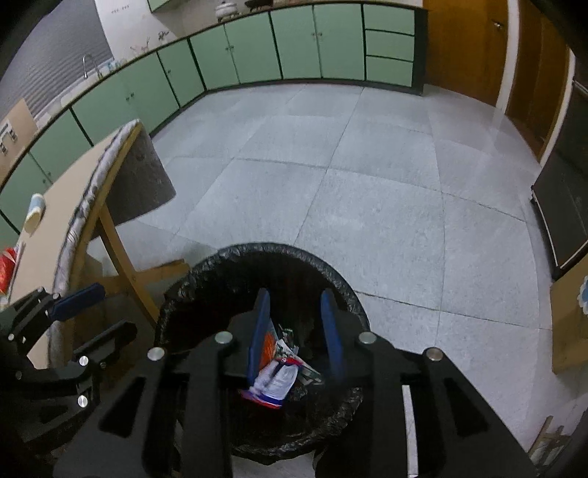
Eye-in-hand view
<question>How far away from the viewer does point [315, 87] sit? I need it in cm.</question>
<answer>about 148.7 cm</answer>
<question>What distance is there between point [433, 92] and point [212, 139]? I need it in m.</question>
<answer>about 1.824 m</answer>
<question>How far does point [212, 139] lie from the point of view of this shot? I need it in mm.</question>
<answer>about 1219 mm</answer>
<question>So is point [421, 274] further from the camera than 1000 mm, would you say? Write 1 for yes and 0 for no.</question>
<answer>0</answer>
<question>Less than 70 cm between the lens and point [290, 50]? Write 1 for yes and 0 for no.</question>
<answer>0</answer>
